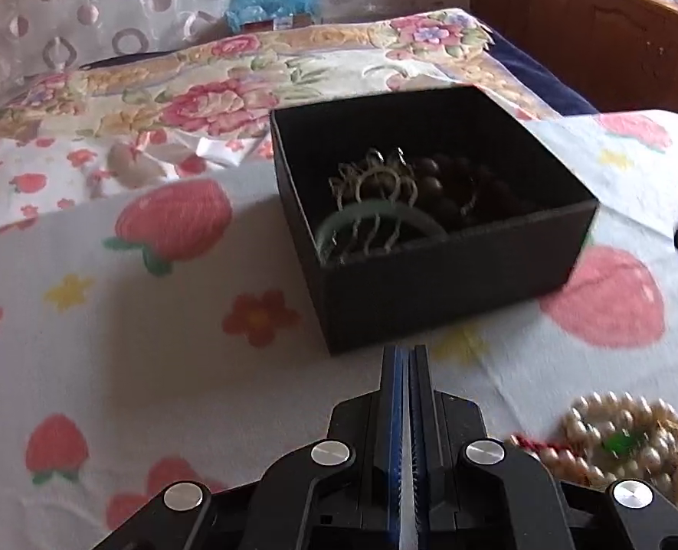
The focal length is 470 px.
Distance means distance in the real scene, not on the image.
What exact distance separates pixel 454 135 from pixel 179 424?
0.728ft

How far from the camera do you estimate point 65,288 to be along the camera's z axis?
0.236 m

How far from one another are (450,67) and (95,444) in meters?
1.165

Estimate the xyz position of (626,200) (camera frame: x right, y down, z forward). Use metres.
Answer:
(0.191, -0.049, 0.271)

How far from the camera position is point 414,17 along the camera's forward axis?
126.3 centimetres

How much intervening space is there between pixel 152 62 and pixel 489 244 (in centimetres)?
127.6

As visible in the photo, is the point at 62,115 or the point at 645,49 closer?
the point at 62,115

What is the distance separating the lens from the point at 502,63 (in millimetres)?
1096

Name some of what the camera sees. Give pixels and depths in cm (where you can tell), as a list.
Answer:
- pearl strand (656, 446)
- dark wooden bead bracelet (460, 186)
- green bangle (384, 224)
- bed (162, 358): 20.4 cm
- black box (433, 213): 23.5 cm
- pale metal hair comb (372, 182): 26.0 cm

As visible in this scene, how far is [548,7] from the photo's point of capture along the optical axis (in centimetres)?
149.8

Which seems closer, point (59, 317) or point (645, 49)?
point (59, 317)

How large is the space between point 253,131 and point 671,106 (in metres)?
1.232

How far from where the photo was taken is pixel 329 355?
204 mm

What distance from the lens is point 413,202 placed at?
24.0 centimetres

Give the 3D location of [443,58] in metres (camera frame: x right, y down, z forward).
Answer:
(0.265, -0.574, 1.132)

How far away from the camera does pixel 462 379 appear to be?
0.627 ft

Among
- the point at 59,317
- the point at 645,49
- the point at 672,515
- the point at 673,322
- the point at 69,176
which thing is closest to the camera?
the point at 672,515

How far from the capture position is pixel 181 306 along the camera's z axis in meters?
0.226
